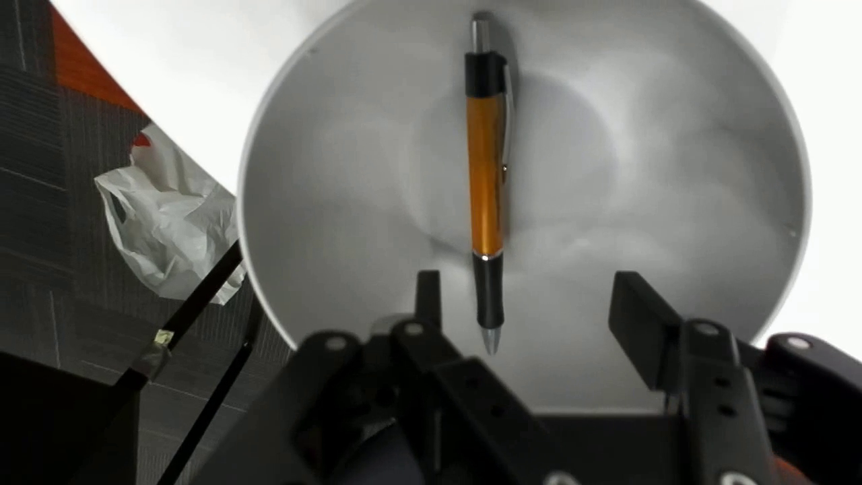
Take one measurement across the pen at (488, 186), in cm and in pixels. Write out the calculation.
Physical size ≈ 1.4 cm
Endpoints: (468, 186), (503, 186)
Size in pixels = 503 - 468 = 35 px
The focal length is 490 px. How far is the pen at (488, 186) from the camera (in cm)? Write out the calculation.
Depth = focal length · physical size / size in pixels = 490 · 1.4 / 35 = 19.6 cm
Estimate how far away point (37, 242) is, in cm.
126.7
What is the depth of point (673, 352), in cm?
12.5
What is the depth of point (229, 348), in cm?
139.6
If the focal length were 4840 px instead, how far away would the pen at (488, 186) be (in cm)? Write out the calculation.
Depth = focal length · physical size / size in pixels = 4840 · 1.4 / 35 = 193.6 cm
